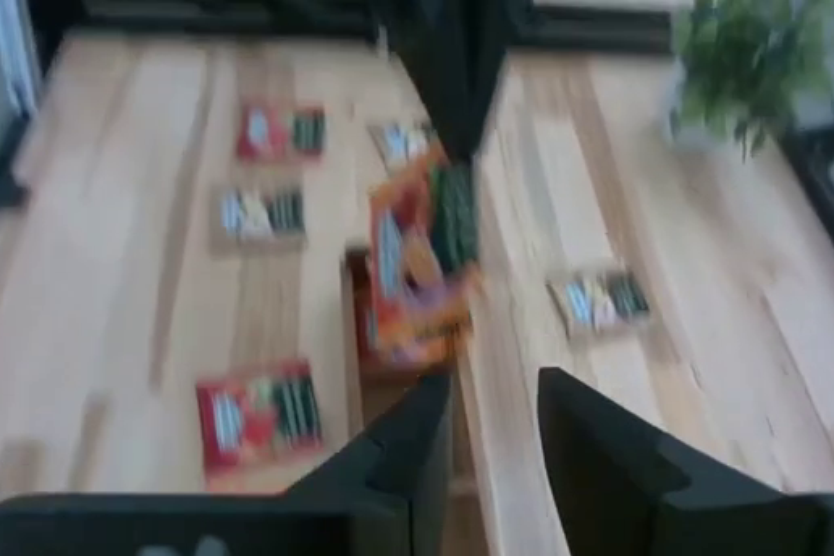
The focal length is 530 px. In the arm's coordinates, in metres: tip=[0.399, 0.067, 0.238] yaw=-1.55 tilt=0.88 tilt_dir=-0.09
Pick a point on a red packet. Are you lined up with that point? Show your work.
Red packet: pixel (417, 265)
Spot straight below the gripper: (406, 521)
Error right in the picture ~ -0.014 m, after correcting for the viewing angle (in raw pixels, the point is right of the landing spot)
Error up in the picture ~ 0.060 m
Picture right, in the arm's axes = (cos(yaw), sin(yaw)) = (cos(-1.55), sin(-1.55)) = (0.021, -1.000)
Picture up, in the arm's axes = (-sin(yaw), cos(yaw)) = (1.000, 0.021)
Move = error right * picture right + error up * picture up = -0.014 * (0.021, -1.000) + 0.060 * (1.000, 0.021) = (0.060, 0.015) m
Goal = tip + move = (0.399, 0.067) + (0.060, 0.015) = (0.459, 0.082) m
Distance to move = sqrt(0.060**2 + 0.015**2) = 0.062 m
Lined up (within 0.02 m)? 0.062 >= 0.02, so no
